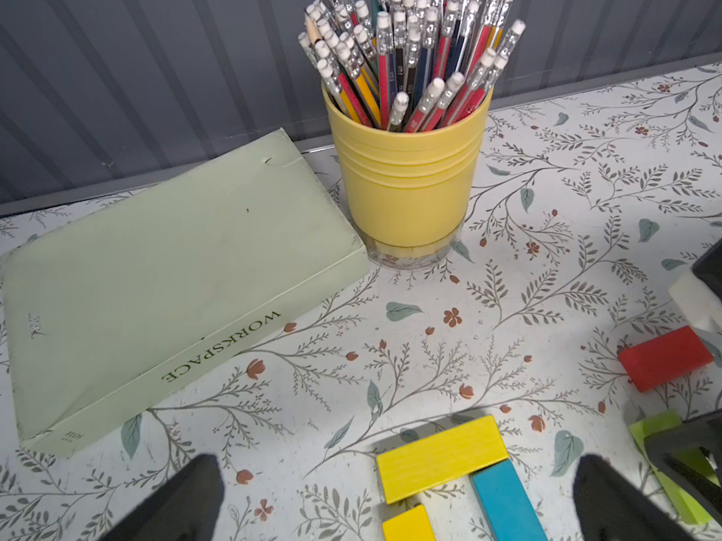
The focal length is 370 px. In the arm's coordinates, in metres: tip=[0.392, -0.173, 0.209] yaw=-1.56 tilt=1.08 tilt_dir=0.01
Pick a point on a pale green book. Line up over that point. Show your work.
Pale green book: at (147, 291)
Going straight down, the gripper lands at: (399, 513)
Gap right in the picture ≈ -0.205 m
Gap up in the picture ≈ 0.144 m
Picture right, in the arm's axes = (cos(yaw), sin(yaw)) = (cos(-1.56), sin(-1.56)) = (0.011, -1.000)
Picture up, in the arm's axes = (-sin(yaw), cos(yaw)) = (1.000, 0.011)
Move = gap right · picture right + gap up · picture up = -0.205 · (0.011, -1.000) + 0.144 · (1.000, 0.011) = (0.142, 0.207) m
Goal = tip + move = (0.392, -0.173) + (0.142, 0.207) = (0.534, 0.034) m
Length of the move = √(0.142² + 0.207²) = 0.251 m
Lined up before moving (within 0.02 m)? 0.251 ≥ 0.02, so no
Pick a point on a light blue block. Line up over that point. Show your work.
Light blue block: at (519, 535)
Going straight down, the gripper lands at: (399, 513)
Gap right in the picture ≈ 0.076 m
Gap up in the picture ≈ -0.011 m
Picture right, in the arm's axes = (cos(yaw), sin(yaw)) = (cos(-1.56), sin(-1.56)) = (0.011, -1.000)
Picture up, in the arm's axes = (-sin(yaw), cos(yaw)) = (1.000, 0.011)
Move = gap right · picture right + gap up · picture up = 0.076 · (0.011, -1.000) + (-0.011) · (1.000, 0.011) = (-0.010, -0.076) m
Goal = tip + move = (0.392, -0.173) + (-0.010, -0.076) = (0.382, -0.249) m
Length of the move = √((-0.010)² + (-0.076)²) = 0.077 m
Lined up before moving (within 0.02 m)? 0.077 ≥ 0.02, so no
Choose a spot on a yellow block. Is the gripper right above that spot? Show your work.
Yellow block: at (457, 452)
Going straight down, the gripper lands at: (399, 513)
Gap right in the picture ≈ 0.040 m
Gap up in the picture ≈ 0.034 m
Picture right, in the arm's axes = (cos(yaw), sin(yaw)) = (cos(-1.56), sin(-1.56)) = (0.011, -1.000)
Picture up, in the arm's axes = (-sin(yaw), cos(yaw)) = (1.000, 0.011)
Move = gap right · picture right + gap up · picture up = 0.040 · (0.011, -1.000) + 0.034 · (1.000, 0.011) = (0.034, -0.040) m
Goal = tip + move = (0.392, -0.173) + (0.034, -0.040) = (0.426, -0.213) m
Length of the move = √(0.034² + (-0.040)²) = 0.052 m
Lined up (within 0.02 m)? 0.052 ≥ 0.02, so no
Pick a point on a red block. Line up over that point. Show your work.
Red block: at (670, 355)
Going straight down, the gripper lands at: (399, 513)
Gap right in the picture ≈ 0.212 m
Gap up in the picture ≈ 0.096 m
Picture right, in the arm's axes = (cos(yaw), sin(yaw)) = (cos(-1.56), sin(-1.56)) = (0.011, -1.000)
Picture up, in the arm's axes = (-sin(yaw), cos(yaw)) = (1.000, 0.011)
Move = gap right · picture right + gap up · picture up = 0.212 · (0.011, -1.000) + 0.096 · (1.000, 0.011) = (0.098, -0.211) m
Goal = tip + move = (0.392, -0.173) + (0.098, -0.211) = (0.490, -0.384) m
Length of the move = √(0.098² + (-0.211)²) = 0.233 m
Lined up before moving (within 0.02 m)? 0.233 ≥ 0.02, so no
